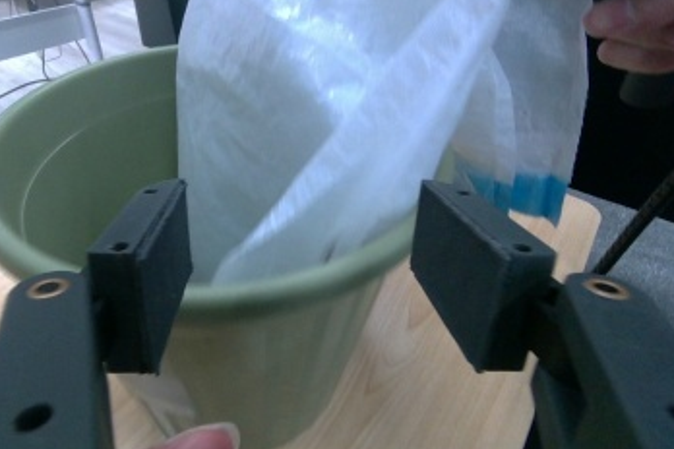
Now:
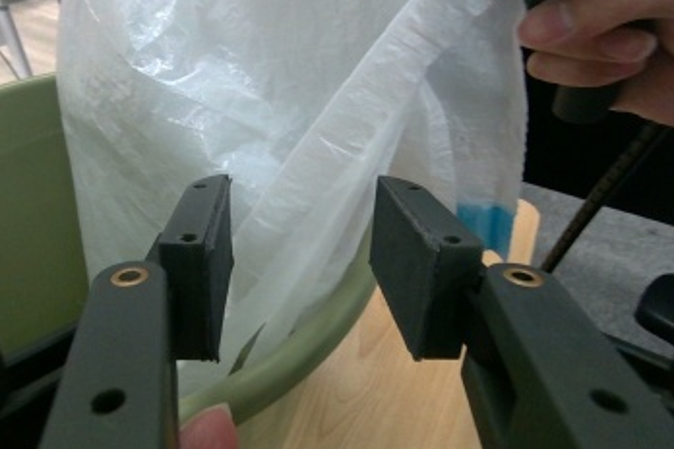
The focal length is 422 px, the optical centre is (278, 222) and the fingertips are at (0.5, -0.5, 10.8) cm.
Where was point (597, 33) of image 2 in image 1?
[658, 25]
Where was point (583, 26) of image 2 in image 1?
[644, 18]
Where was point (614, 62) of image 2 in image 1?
out of view
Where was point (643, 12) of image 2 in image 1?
out of view
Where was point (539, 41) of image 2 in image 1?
[603, 30]
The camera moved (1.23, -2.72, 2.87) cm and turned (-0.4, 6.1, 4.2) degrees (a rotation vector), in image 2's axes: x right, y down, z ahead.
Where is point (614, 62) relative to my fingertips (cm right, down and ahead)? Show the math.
In image 1: out of view, so can't triangulate
Depth by eye ≈ 16.8 cm
Right of the camera ≈ 13.5 cm
Down from the camera ≈ -6.5 cm
Offset = (right, down, depth) − fingertips = (13.5, -6.5, 16.8) − (0.5, -0.5, 10.8) = (13.0, -6.0, 6.0) cm
Between the fingers? no
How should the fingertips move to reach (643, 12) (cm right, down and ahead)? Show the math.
In image 1: out of view, so can't triangulate
Depth by eye ≈ 14.2 cm
Right of the camera = (x − centre x) × depth ÷ focal length = (643 − 278) × 14.2 ÷ 422 = 12.3 cm
Down from the camera = (y − centre y) × depth ÷ focal length = (12 − 222) × 14.2 ÷ 422 = -7.1 cm
Offset = (right, down, depth) − fingertips = (12.3, -7.1, 14.2) − (0.5, -0.5, 10.8) = (11.8, -6.6, 3.4) cm
Between the fingers? no
